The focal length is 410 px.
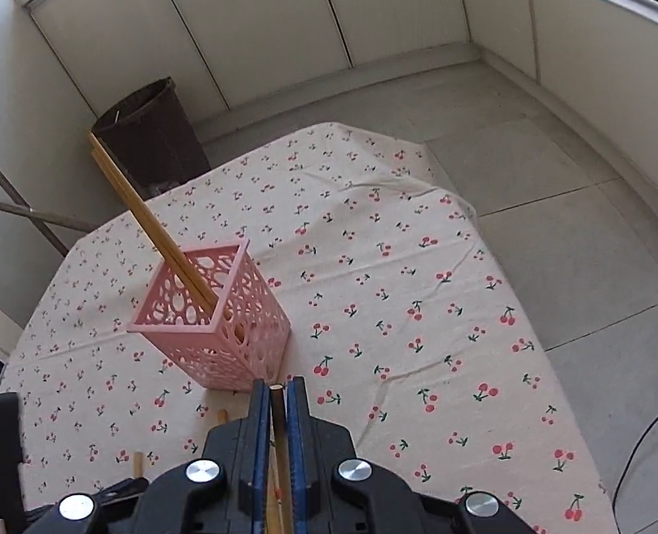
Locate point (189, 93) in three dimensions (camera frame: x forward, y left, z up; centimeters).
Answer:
(110.7, 41.0, 54.0)

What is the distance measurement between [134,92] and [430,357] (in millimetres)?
1132

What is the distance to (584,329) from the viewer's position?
0.524m

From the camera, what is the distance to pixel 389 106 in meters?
1.095

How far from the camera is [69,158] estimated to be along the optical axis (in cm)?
91.1

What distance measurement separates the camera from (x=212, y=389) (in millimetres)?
323

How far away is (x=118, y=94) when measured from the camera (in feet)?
3.443

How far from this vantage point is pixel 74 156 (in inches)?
36.55

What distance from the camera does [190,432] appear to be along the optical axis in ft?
0.979

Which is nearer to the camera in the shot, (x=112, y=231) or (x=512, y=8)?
(x=112, y=231)

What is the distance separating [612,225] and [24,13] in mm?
1549

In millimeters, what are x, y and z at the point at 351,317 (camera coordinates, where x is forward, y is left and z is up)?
(336, -19, -42)

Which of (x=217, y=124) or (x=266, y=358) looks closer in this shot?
(x=266, y=358)

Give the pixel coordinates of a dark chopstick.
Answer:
(278, 418)

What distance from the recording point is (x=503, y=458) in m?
0.226

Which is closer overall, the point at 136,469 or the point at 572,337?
the point at 136,469

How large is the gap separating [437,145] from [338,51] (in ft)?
1.500

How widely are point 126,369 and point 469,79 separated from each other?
1.187 meters
